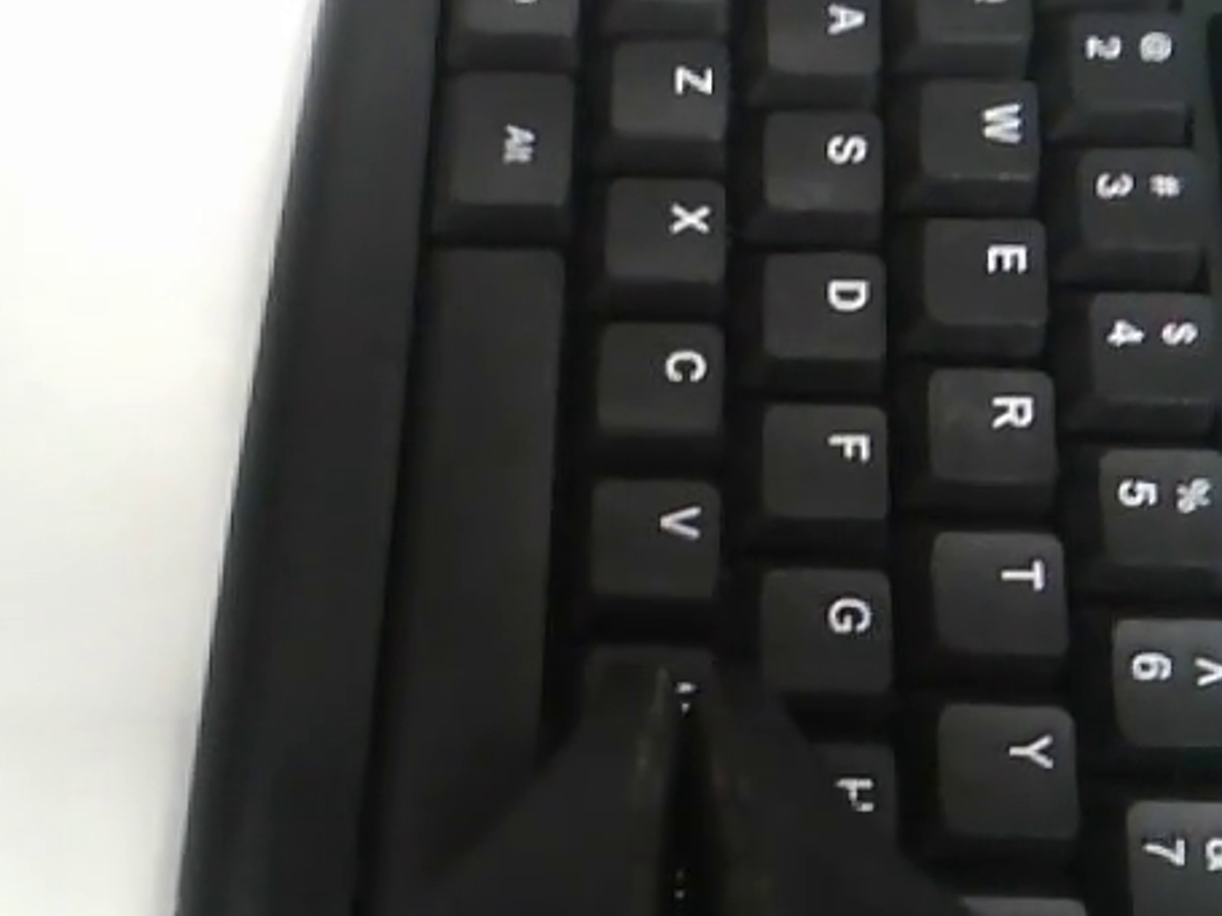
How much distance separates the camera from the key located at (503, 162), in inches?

6.3

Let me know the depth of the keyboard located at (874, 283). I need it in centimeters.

15.6

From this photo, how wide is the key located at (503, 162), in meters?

0.016

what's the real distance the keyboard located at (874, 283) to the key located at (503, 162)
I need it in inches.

1.9

